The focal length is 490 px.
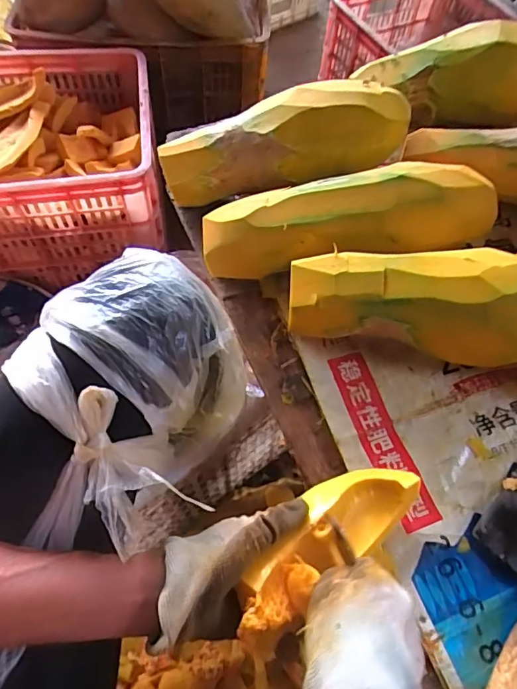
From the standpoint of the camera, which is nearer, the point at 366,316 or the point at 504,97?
the point at 366,316

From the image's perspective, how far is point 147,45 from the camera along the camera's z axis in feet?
3.043

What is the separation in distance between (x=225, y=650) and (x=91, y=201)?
686 millimetres

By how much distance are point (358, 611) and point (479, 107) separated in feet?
2.072

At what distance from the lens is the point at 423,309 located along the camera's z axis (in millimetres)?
451

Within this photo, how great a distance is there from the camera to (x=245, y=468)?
2.357 ft

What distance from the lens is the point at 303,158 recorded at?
1.745 ft

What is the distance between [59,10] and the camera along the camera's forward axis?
0.876m

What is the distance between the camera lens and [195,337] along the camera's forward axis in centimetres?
37.7

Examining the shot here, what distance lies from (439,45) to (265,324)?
1.384ft

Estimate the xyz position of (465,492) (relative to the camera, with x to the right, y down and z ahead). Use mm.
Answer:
(196, 141, 462)

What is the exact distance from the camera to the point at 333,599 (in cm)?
32.5

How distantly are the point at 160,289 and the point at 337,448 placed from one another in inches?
9.35

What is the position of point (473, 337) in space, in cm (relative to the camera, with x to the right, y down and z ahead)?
(20.4, -0.7, 46.2)

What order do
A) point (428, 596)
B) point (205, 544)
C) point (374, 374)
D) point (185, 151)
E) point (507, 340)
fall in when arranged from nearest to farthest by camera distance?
point (205, 544), point (428, 596), point (507, 340), point (374, 374), point (185, 151)

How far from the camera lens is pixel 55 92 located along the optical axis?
37.85 inches

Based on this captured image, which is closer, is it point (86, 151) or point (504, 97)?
point (504, 97)

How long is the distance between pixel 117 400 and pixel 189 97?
2.894 ft

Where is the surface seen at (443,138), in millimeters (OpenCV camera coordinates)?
(217, -241, 571)

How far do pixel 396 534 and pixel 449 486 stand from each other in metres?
0.070

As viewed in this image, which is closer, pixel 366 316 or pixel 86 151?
pixel 366 316

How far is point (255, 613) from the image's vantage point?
13.49 inches

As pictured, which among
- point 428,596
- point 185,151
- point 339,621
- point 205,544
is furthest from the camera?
point 185,151
